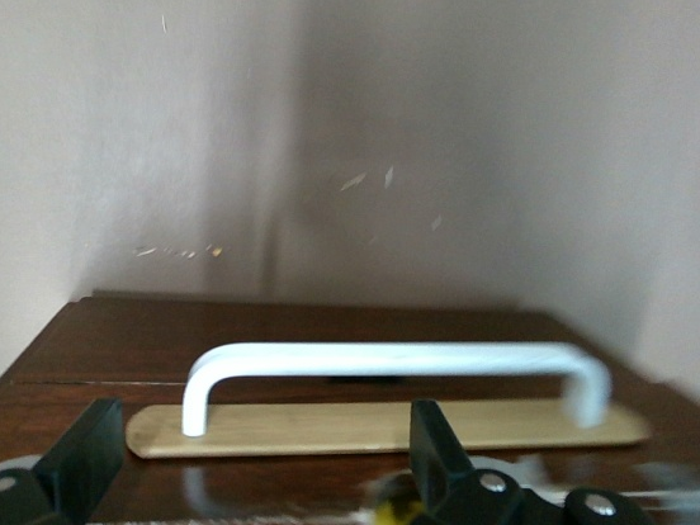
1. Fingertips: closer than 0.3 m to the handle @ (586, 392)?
Yes
